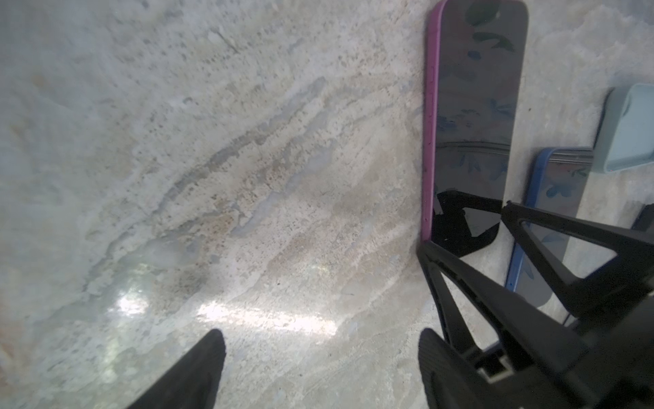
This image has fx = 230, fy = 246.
The gripper is, relative to the purple phone near <475, 30> in this image, on the left.
With respect to the pink phone case near <437, 13>, the fingertips show up on the left side of the frame.
The vertical direction in the image that takes the gripper toward the pink phone case near <437, 13> is up.
